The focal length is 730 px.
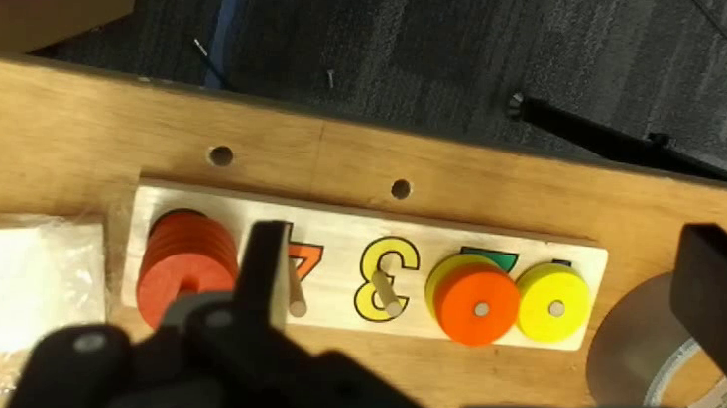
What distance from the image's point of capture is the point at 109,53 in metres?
1.163

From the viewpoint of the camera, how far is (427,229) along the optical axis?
0.327 m

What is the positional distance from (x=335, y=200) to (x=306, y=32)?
0.936 meters

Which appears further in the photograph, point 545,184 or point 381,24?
point 381,24

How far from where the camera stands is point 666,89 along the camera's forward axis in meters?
1.395

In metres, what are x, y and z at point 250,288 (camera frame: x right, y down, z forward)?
(-0.020, 0.015, 0.128)

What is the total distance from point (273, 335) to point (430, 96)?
120.7cm

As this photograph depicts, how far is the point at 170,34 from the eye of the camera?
1.170 meters

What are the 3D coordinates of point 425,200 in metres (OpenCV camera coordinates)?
(0.029, -0.002, 0.336)

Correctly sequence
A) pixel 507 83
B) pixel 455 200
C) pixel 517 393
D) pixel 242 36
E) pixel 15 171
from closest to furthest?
1. pixel 15 171
2. pixel 455 200
3. pixel 517 393
4. pixel 242 36
5. pixel 507 83

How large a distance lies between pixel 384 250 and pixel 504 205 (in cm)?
6.3

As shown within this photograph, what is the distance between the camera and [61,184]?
0.985ft

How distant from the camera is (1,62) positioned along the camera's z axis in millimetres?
279

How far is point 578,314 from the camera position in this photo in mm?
347

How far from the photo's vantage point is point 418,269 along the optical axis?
0.332 meters

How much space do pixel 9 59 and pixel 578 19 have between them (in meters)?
1.189

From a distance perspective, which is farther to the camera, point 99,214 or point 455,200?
point 455,200

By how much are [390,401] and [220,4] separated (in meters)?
1.160

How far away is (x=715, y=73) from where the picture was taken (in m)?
1.406

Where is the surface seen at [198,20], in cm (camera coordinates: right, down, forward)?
(-27.1, -30.3, 117.1)

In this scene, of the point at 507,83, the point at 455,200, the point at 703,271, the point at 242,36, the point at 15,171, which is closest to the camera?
the point at 703,271

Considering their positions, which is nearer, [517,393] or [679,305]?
[679,305]

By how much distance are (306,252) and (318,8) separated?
3.131 feet
